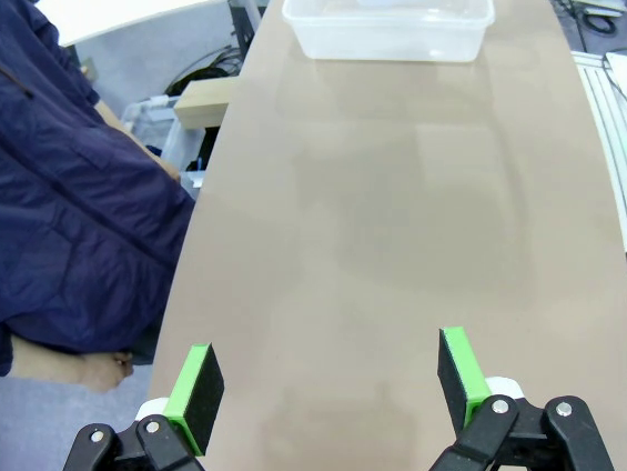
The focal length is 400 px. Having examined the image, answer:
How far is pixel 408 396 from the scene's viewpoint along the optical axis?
407 mm

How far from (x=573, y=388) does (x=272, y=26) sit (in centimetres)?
78.0

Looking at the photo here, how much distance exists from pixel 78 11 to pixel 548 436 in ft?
4.798

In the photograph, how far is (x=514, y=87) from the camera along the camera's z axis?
55.6cm

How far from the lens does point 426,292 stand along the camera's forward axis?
45.2 cm

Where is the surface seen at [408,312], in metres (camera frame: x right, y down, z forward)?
(0.109, 0.088, 0.446)

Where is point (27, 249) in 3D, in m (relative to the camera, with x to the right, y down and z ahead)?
(-0.355, 0.018, 0.412)

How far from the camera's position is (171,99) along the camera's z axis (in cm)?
179.2

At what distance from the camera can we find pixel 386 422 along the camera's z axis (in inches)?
15.70

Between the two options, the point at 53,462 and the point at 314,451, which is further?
the point at 53,462

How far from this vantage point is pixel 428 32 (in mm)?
534

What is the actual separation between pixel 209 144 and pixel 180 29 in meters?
1.239

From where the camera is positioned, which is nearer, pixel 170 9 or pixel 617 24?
pixel 170 9

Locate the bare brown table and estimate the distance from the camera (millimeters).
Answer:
(398, 239), 486 millimeters

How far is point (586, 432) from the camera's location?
7.4 centimetres

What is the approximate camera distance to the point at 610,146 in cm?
62.6

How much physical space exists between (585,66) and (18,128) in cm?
107.8

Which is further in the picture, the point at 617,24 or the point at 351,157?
the point at 617,24
